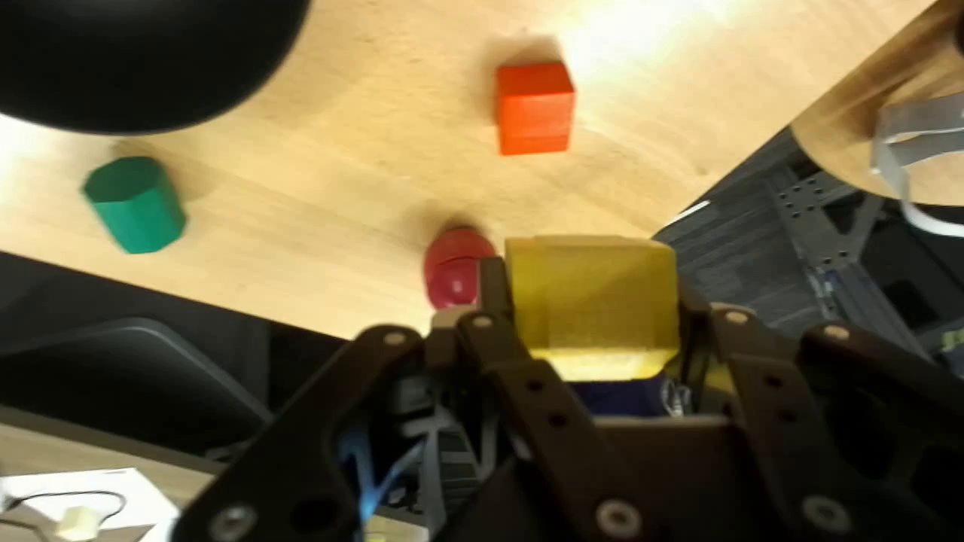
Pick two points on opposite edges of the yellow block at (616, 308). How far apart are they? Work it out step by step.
True size ≈ 4.1 cm
Endpoints: (516, 308), (677, 308)
Size in pixels = 677 - 516 = 161 px
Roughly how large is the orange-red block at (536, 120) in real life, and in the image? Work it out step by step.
True size ≈ 4.4 cm
Endpoints: (533, 65), (539, 152)
Size in pixels = √((539 - 533)² + (152 - 65)²) = 87 px
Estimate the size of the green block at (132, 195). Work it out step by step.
True size ≈ 5.1 cm
Endpoints: (112, 162), (163, 247)
Size in pixels = √((163 - 112)² + (247 - 162)²) = 99 px
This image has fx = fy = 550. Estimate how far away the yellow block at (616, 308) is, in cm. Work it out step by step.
Distance from the camera = focal length · true size / size in pixels = 550 · 4.1 / 161 = 14.0 cm
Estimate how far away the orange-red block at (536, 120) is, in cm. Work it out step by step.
Distance from the camera = focal length · true size / size in pixels = 550 · 4.4 / 87 = 27.8 cm
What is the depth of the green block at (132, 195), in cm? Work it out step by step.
Distance from the camera = focal length · true size / size in pixels = 550 · 5.1 / 99 = 28.3 cm
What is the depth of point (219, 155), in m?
0.306
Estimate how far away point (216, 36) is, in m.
0.231
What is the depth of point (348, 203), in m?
0.344
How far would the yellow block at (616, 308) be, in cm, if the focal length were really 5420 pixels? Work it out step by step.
Distance from the camera = focal length · true size / size in pixels = 5420 · 4.1 / 161 = 138.0 cm
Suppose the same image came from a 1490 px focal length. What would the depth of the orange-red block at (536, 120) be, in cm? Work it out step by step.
Distance from the camera = focal length · true size / size in pixels = 1490 · 4.4 / 87 = 75.4 cm
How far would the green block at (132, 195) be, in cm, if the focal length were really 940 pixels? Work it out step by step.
Distance from the camera = focal length · true size / size in pixels = 940 · 5.1 / 99 = 48.4 cm
